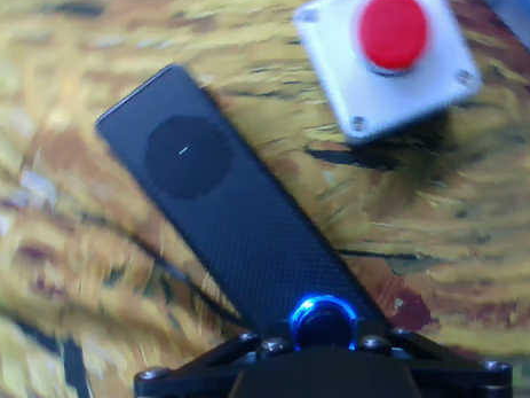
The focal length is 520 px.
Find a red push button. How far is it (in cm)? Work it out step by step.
Position in the image: (394, 23)
Edge pixels: (358, 30), (428, 30)
Apparent size = 428 − 358 = 70 px
Actual size ≈ 3.1 cm
Distance = focal length × actual size / apparent size = 520 × 3.1 / 70 = 23.0 cm
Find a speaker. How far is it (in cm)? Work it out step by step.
Position in the image: (273, 262)
Edge pixels: (197, 256), (283, 188)
Apparent size = √((283 − 197)² + (256 − 188)²) = 110 px
Actual size ≈ 5.6 cm
Distance = focal length × actual size / apparent size = 520 × 5.6 / 110 = 26.5 cm
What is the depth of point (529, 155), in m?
0.320
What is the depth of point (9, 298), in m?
0.307
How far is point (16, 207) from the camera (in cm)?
31.9
